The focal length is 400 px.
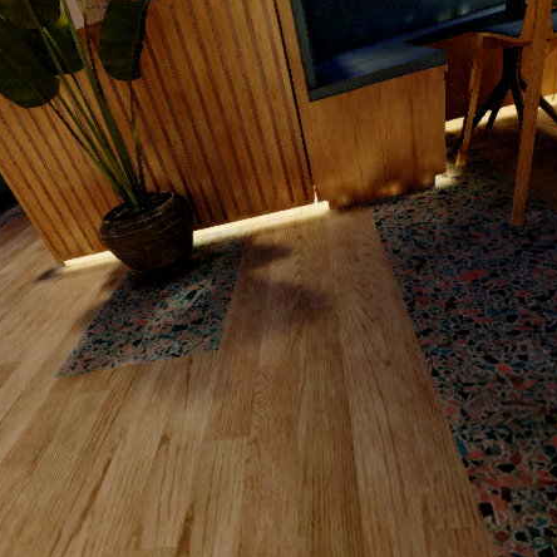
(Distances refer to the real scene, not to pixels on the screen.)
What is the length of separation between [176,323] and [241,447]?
0.55m

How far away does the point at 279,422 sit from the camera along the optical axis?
2.58 ft

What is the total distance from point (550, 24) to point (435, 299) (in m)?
0.76

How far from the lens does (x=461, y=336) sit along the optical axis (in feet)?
2.84

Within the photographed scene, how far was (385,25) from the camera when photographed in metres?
2.29

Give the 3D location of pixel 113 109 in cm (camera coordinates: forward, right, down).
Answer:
(150, -60, -60)

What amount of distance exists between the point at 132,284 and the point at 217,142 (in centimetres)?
62

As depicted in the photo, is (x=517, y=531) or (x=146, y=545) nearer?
(x=517, y=531)

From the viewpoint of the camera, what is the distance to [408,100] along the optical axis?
144cm

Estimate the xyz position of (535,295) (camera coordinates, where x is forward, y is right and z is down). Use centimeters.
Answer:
(92, 58, 4)

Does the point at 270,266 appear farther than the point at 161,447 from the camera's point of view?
Yes

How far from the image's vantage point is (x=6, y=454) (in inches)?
35.4

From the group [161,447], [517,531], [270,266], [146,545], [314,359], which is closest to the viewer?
[517,531]

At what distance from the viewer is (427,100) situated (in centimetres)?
144

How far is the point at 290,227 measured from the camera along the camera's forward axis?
1.60 metres

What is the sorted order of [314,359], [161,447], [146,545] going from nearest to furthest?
[146,545] < [161,447] < [314,359]

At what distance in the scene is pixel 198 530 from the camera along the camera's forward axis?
634 mm

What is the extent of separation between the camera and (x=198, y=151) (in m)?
1.56

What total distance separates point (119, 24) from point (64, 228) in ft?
2.95

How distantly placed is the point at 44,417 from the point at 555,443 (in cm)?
109

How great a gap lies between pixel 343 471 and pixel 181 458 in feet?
1.06

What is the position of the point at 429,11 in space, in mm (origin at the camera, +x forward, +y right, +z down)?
(2256, 796, -1395)
